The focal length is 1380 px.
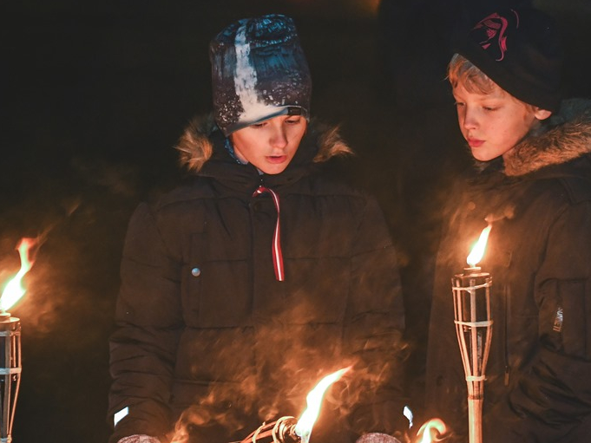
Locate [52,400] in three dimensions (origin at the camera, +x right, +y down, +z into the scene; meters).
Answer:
(-1.09, 0.80, 6.21)

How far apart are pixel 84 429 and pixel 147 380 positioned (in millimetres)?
2852

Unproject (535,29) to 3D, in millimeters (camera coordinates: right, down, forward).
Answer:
(618, -493, 3530)

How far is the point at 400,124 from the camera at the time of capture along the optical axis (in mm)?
6344

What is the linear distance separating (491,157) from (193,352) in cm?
93

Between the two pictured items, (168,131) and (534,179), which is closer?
(534,179)

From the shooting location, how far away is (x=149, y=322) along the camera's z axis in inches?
128

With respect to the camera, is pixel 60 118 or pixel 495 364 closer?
pixel 495 364

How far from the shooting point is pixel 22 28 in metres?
18.5

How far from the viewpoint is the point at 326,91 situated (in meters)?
13.7

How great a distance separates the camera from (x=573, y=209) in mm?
3276

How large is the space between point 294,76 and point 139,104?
10296 millimetres

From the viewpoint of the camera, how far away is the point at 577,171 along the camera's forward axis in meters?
3.40

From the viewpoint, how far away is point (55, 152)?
1128cm

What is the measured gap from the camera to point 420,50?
19.4ft

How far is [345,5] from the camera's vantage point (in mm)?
20671

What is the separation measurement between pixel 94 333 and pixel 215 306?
3.77 m

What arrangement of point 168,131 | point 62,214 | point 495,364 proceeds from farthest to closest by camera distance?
point 168,131 → point 62,214 → point 495,364

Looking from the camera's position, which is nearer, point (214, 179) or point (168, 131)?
point (214, 179)

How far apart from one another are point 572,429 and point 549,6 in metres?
19.3

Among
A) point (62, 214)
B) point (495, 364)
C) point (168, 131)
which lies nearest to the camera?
point (495, 364)

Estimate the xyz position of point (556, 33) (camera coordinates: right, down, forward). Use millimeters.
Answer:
(684, -493, 3593)

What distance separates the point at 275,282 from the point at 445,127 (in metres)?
2.96
